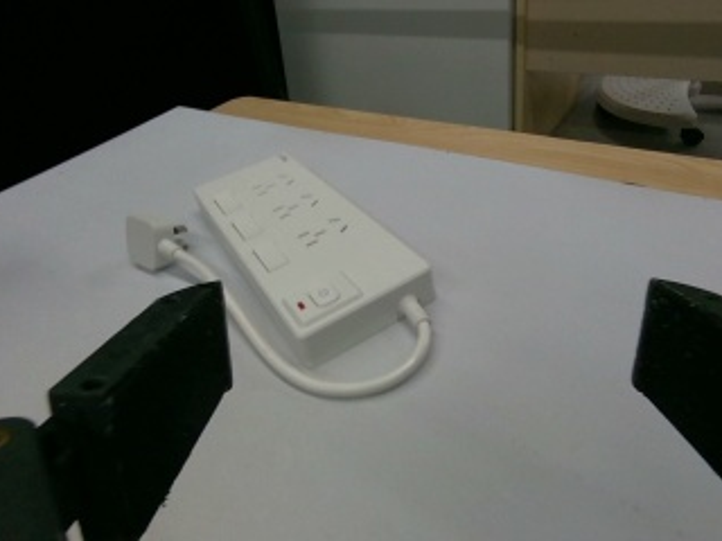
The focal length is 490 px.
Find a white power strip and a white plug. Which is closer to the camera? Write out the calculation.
White power strip: pixel (332, 269), depth ≈ 28.7 cm
White plug: pixel (150, 231), depth ≈ 33.8 cm
Comparison: 28.7 < 33.8
Answer: white power strip
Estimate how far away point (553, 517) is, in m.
0.187
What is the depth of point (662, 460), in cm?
19.8
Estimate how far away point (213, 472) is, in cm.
22.2
